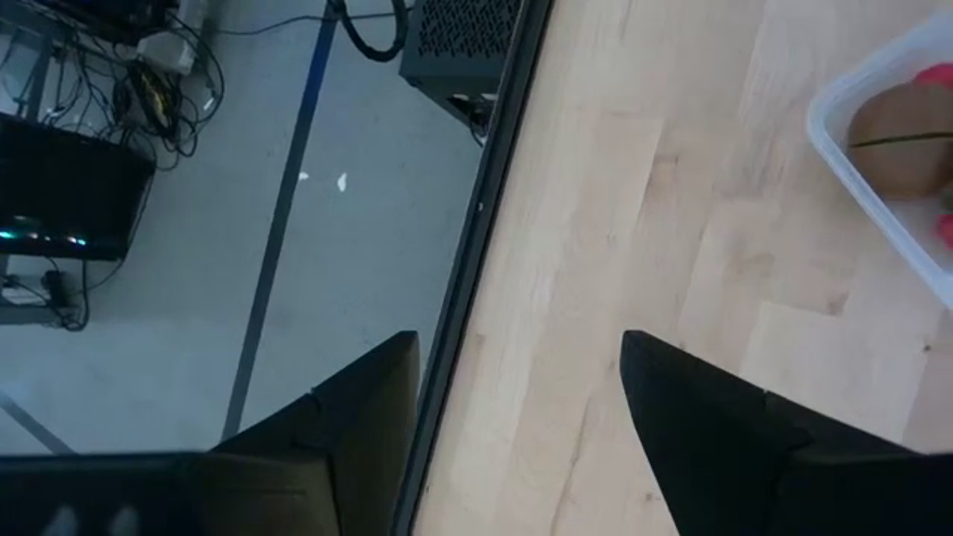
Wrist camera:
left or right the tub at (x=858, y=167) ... right
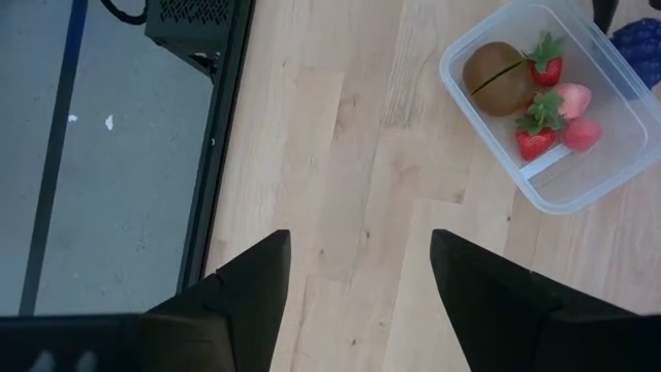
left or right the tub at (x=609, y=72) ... right
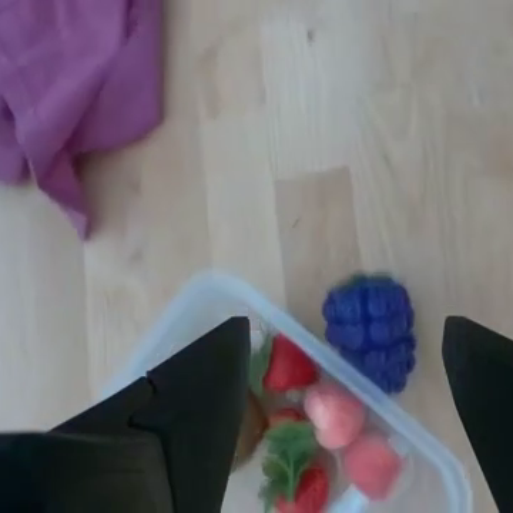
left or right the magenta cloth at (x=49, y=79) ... left
